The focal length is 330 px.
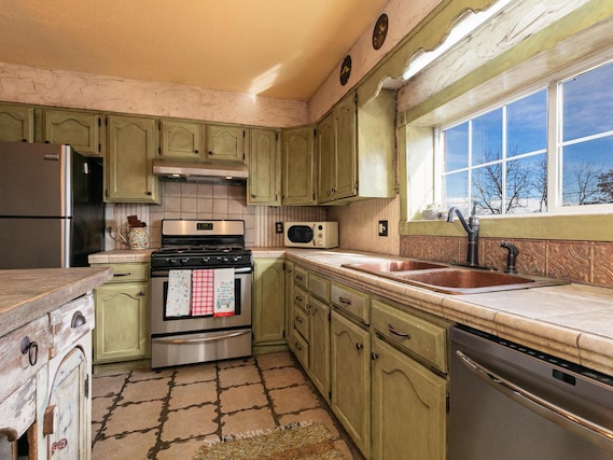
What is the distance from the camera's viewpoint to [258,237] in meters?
3.42

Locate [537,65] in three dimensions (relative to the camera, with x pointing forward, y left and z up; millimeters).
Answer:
(1333, -953, 680)

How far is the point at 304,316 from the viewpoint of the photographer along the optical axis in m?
2.31

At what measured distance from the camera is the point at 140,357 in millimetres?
2581

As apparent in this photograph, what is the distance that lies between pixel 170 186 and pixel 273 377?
1.99m

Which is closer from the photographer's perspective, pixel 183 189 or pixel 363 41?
pixel 363 41

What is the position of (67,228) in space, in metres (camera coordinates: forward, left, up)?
(2.28, 1.62, 0.01)

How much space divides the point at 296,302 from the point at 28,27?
266 centimetres

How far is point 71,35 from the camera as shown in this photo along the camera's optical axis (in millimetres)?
2367

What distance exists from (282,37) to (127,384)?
2691 mm

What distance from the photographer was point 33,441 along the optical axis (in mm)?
818

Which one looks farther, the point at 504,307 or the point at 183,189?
the point at 183,189

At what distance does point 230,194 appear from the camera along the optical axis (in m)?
3.34

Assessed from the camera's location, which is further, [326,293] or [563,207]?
[326,293]

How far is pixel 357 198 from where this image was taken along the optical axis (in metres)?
2.52

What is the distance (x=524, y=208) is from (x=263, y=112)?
2603 mm

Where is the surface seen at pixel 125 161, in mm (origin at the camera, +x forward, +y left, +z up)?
(2839, 1529, 584)

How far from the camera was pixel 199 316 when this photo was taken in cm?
258

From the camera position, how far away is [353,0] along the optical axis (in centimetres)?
194

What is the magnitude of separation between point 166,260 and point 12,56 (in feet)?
6.81

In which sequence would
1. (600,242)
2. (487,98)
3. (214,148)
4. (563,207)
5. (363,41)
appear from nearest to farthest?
(600,242), (563,207), (487,98), (363,41), (214,148)

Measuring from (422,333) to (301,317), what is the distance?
1.47 meters

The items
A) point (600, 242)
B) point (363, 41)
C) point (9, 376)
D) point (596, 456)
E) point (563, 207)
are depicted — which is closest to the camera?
point (596, 456)
